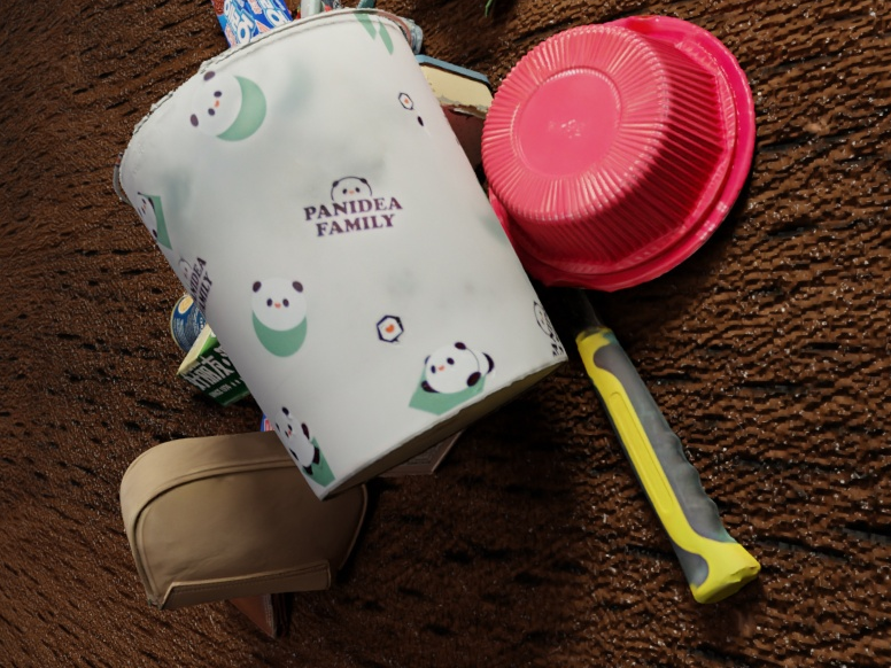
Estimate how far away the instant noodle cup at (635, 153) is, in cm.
68.1
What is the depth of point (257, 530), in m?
0.851
